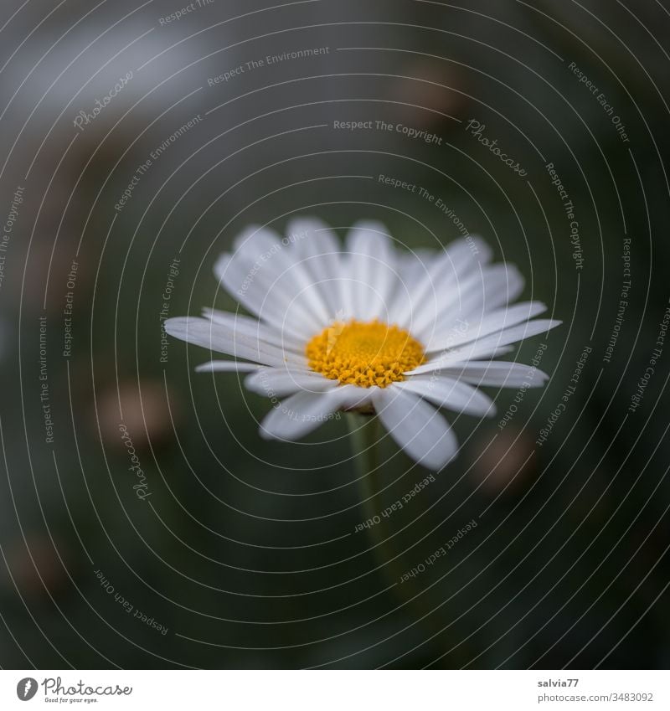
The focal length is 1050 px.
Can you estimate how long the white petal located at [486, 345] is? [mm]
15 millimeters.
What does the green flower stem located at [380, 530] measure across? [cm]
0.2 centimeters.
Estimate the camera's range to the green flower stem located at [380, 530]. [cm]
11.0 centimeters.
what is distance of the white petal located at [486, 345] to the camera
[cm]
10.1 centimeters.
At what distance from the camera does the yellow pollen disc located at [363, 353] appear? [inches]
4.1 inches.
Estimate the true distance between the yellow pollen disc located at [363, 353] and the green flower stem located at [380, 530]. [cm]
1.9 centimeters.
